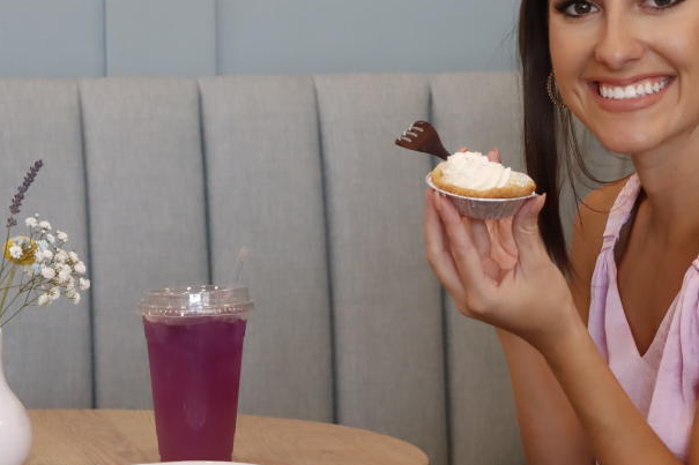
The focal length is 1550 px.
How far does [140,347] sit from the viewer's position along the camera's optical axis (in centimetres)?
213

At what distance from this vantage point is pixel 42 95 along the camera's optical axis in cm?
213

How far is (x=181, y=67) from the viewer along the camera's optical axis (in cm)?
243

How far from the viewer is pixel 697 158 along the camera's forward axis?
1376 millimetres

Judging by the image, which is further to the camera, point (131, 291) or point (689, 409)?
point (131, 291)

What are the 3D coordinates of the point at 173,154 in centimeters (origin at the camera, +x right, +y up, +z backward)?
(-24, 11, -215)

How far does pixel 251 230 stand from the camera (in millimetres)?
2171

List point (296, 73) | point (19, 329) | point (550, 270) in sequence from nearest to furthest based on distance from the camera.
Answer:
point (550, 270) < point (19, 329) < point (296, 73)

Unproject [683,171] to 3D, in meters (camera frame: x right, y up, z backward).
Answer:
(0.30, 0.06, -1.39)

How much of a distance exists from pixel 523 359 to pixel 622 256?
0.18 meters

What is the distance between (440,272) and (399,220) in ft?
3.30

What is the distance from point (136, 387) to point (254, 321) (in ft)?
0.59

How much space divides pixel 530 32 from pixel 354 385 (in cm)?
81

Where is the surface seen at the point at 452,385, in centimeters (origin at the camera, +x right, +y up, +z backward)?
(15, -22, -221)

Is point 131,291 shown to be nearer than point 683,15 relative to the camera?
No

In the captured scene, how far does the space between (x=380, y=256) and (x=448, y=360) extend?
0.59ft

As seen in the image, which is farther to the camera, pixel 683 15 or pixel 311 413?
pixel 311 413

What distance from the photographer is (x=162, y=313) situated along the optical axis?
4.42 feet

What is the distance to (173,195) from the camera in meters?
2.15

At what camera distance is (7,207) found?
2.08 meters

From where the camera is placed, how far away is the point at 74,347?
6.92 ft

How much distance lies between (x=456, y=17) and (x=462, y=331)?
0.63m

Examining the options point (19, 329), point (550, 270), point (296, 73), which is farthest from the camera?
point (296, 73)
